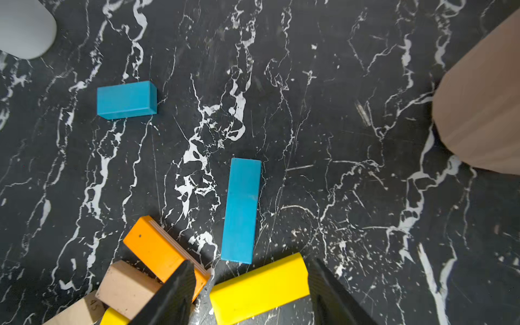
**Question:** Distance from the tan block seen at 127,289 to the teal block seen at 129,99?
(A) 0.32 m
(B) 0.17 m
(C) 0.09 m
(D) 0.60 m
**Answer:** (B) 0.17 m

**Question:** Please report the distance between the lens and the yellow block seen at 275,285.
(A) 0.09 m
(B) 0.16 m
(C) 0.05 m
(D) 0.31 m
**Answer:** (B) 0.16 m

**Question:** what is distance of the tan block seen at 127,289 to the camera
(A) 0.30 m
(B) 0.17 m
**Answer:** (B) 0.17 m

